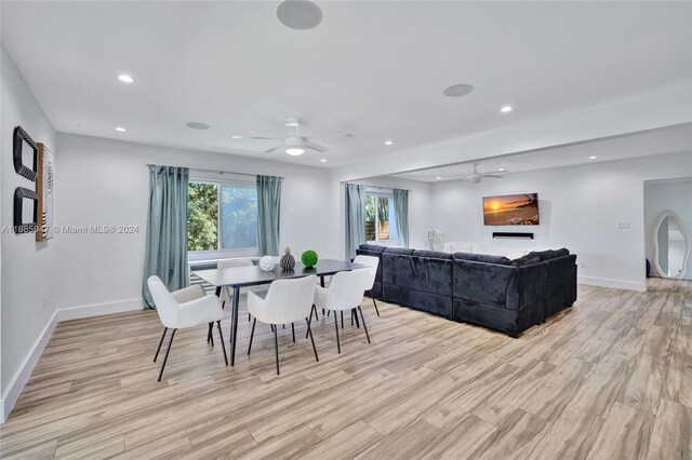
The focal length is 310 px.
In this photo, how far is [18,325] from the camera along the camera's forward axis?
2459mm

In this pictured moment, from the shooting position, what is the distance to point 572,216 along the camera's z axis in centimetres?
650

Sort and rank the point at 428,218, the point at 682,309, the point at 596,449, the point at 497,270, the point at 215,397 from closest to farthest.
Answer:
the point at 596,449 → the point at 215,397 → the point at 497,270 → the point at 682,309 → the point at 428,218

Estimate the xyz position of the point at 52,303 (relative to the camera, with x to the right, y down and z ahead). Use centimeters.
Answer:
(-360, 91, 385)

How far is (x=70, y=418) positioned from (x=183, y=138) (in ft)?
11.3

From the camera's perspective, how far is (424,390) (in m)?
2.45

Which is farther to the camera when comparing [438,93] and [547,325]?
[547,325]

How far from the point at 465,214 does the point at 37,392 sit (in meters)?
8.33

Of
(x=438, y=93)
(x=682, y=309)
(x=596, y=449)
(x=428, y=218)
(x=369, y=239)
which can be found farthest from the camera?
(x=428, y=218)

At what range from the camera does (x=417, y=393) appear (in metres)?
2.41

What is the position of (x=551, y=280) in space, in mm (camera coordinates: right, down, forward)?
(2732, 667, 4160)

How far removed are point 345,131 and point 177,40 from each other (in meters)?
2.25

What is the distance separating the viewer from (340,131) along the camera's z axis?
4.02 m

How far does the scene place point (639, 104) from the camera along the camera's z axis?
2.92 m

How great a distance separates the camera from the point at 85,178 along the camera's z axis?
4.29m

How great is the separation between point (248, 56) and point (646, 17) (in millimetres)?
2499

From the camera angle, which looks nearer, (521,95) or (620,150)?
(521,95)

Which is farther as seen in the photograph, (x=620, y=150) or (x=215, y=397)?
(x=620, y=150)

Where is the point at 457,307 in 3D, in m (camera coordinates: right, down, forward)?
(1.44, 1.00, 4.05)

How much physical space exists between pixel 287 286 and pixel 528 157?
504cm

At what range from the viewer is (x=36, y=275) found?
3.01 m

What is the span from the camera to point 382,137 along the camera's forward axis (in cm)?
434

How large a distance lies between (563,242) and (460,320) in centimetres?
418
